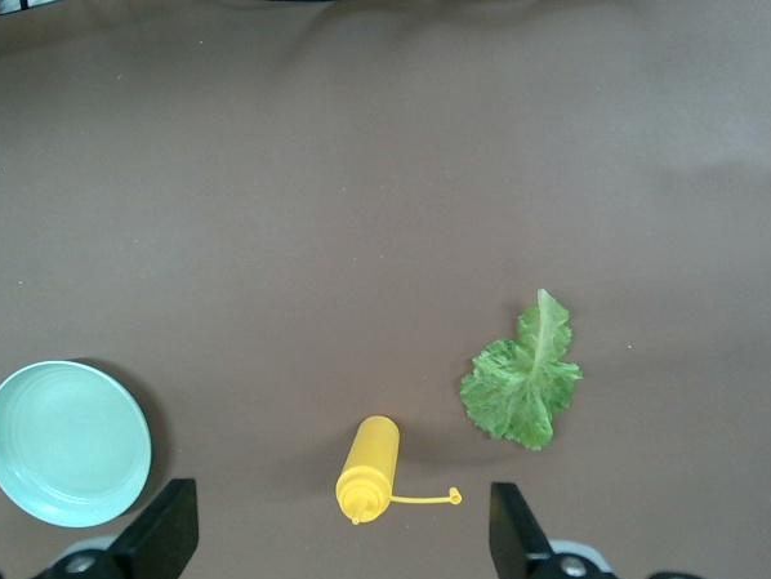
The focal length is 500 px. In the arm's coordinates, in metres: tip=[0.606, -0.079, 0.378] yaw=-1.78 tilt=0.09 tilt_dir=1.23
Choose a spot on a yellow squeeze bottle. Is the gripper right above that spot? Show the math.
Yellow squeeze bottle: pixel (370, 467)
Going straight down, the gripper lands at: (399, 330)
Offset right in the picture ≈ -0.019 m
Offset up in the picture ≈ -0.099 m
Picture right, in the arm's axes = (cos(yaw), sin(yaw)) = (cos(-1.78), sin(-1.78)) = (-0.208, -0.978)
Picture up, in the arm's axes = (-sin(yaw), cos(yaw)) = (0.978, -0.208)
Move = offset right × picture right + offset up × picture up = -0.019 × (-0.208, -0.978) + (-0.099) × (0.978, -0.208) = (-0.093, 0.039) m
Target = tip + move = (0.606, -0.079) + (-0.093, 0.039) = (0.513, -0.040) m
Length of the move = √((-0.093)² + 0.039²) = 0.101 m
Lined up (within 0.02 m)? 0.101 ≥ 0.02, so no
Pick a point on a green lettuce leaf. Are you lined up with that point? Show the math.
Green lettuce leaf: pixel (522, 382)
Going straight down, the gripper lands at: (399, 330)
Offset right in the picture ≈ 0.130 m
Offset up in the picture ≈ -0.053 m
Picture right, in the arm's axes = (cos(yaw), sin(yaw)) = (cos(-1.78), sin(-1.78)) = (-0.208, -0.978)
Picture up, in the arm's axes = (-sin(yaw), cos(yaw)) = (0.978, -0.208)
Move = offset right × picture right + offset up × picture up = 0.130 × (-0.208, -0.978) + (-0.053) × (0.978, -0.208) = (-0.079, -0.116) m
Target = tip + move = (0.606, -0.079) + (-0.079, -0.116) = (0.527, -0.195) m
Length of the move = √((-0.079)² + (-0.116)²) = 0.140 m
Lined up (within 0.02 m)? 0.140 ≥ 0.02, so no
